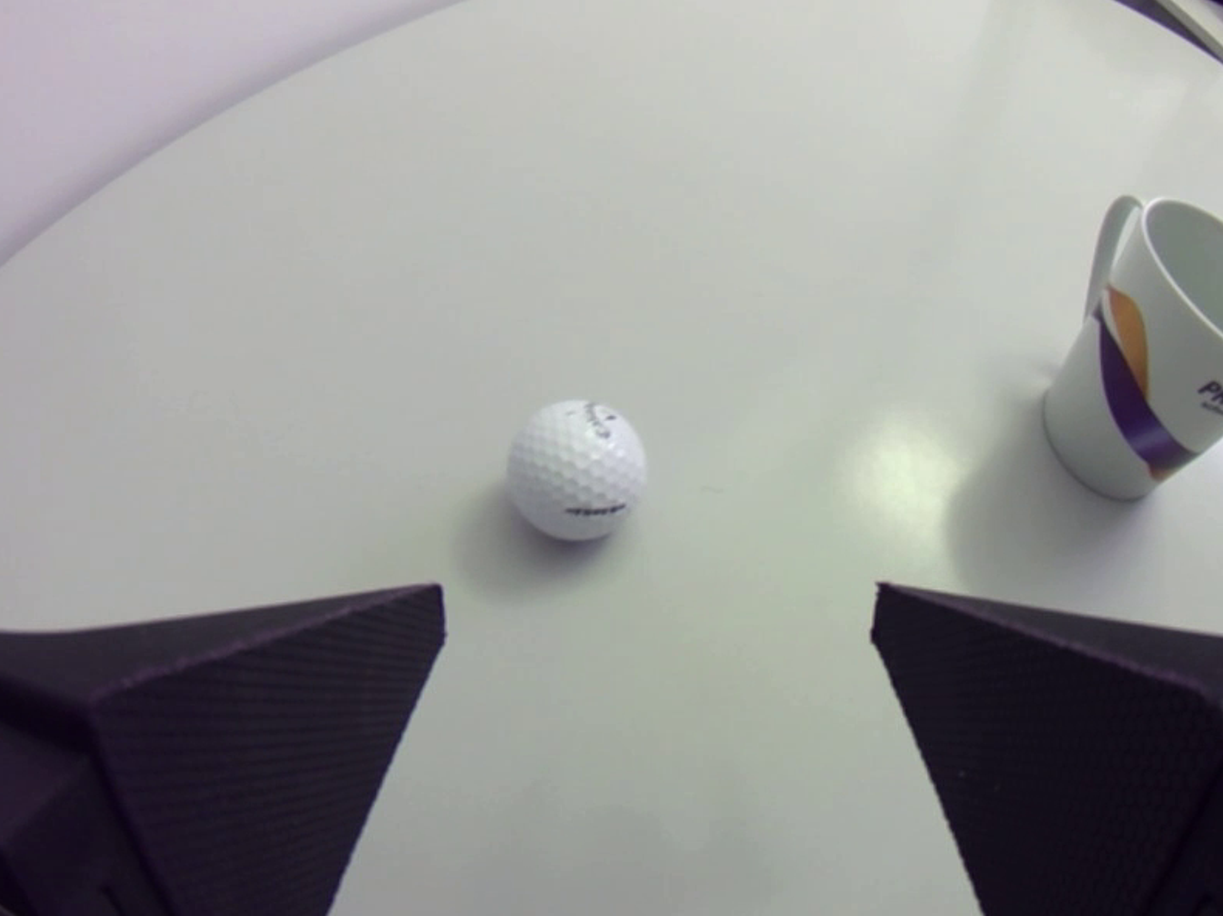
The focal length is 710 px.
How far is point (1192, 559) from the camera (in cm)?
22.7
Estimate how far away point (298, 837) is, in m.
0.064
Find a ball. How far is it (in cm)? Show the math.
Pixel: (576, 472)
Edges: (577, 399), (577, 542)
Apparent size = 542 - 399 = 143 px
Physical size ~ 4.2 cm
Depth = focal length * physical size / apparent size = 710 * 4.2 / 143 = 20.9 cm
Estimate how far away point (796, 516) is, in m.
0.237
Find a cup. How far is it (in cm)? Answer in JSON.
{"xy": [1172, 353], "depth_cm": 18.0}
